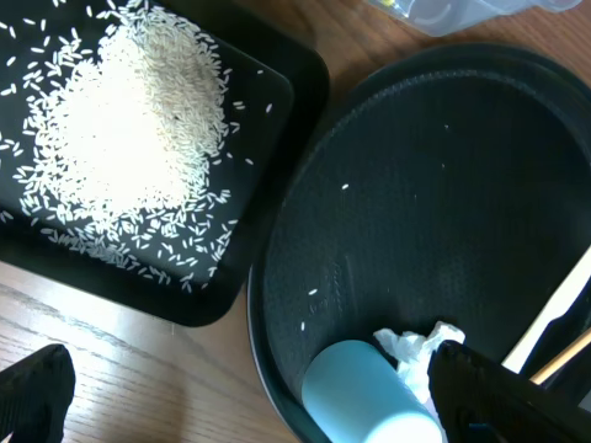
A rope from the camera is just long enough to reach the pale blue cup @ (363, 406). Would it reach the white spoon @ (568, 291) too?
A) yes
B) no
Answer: B)
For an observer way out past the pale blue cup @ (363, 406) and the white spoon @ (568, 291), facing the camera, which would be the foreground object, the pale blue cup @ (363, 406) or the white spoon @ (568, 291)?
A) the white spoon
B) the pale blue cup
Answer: A)
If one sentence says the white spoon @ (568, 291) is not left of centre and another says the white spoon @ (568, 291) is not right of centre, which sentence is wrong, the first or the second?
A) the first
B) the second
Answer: B)
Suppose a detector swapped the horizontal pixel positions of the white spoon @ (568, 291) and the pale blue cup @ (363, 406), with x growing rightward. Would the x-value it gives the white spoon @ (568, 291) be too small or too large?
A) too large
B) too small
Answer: B)
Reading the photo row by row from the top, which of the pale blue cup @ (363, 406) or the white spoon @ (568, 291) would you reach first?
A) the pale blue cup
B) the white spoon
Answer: B)
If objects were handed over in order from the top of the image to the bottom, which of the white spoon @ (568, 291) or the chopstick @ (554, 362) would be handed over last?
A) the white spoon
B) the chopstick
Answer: B)
